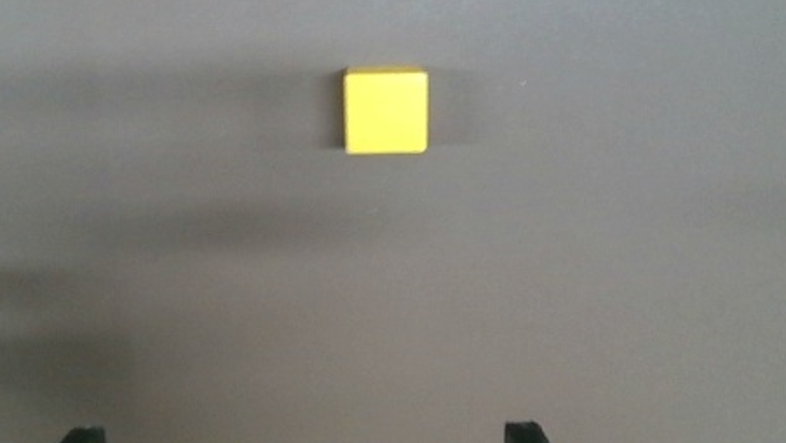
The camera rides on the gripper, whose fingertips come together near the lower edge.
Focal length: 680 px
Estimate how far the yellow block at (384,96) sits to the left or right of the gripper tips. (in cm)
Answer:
right: 3.5cm
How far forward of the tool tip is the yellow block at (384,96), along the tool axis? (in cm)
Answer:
28.1cm
